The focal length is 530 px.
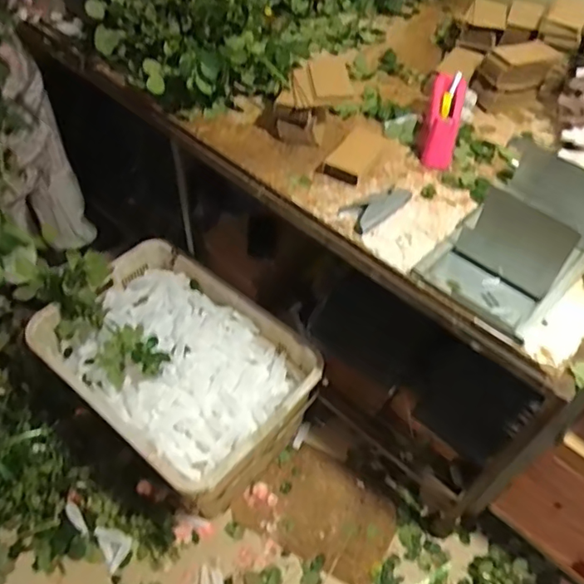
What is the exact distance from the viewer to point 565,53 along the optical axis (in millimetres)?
1283

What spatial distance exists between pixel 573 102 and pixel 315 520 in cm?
120.3

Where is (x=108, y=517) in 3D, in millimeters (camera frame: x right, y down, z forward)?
(-479, 588, 1381)

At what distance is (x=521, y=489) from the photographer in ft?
3.94

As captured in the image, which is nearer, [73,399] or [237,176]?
[237,176]

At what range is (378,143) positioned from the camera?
3.847ft

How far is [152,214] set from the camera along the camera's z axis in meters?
1.80

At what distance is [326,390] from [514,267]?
0.74 m

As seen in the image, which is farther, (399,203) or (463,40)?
(463,40)

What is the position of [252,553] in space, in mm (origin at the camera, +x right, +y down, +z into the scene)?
(-102, 687, 1378)

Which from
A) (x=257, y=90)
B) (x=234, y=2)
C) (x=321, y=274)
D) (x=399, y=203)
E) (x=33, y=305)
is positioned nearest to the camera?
(x=399, y=203)

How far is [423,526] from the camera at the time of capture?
4.752 ft

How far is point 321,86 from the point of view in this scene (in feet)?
3.69

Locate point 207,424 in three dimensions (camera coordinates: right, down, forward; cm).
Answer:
(-20.5, 32.3, 128.5)

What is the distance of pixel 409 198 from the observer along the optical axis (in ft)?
3.48

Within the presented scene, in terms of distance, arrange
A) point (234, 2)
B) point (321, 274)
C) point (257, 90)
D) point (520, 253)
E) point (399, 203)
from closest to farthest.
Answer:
point (520, 253) < point (399, 203) < point (234, 2) < point (257, 90) < point (321, 274)

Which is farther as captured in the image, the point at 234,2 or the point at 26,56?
the point at 26,56

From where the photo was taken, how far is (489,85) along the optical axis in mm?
1301

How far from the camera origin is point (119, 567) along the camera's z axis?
1328 millimetres

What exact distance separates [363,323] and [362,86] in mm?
571

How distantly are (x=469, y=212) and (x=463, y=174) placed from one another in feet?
0.40

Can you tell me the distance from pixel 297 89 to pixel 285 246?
495 mm

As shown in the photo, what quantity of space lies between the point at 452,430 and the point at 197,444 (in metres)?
0.63
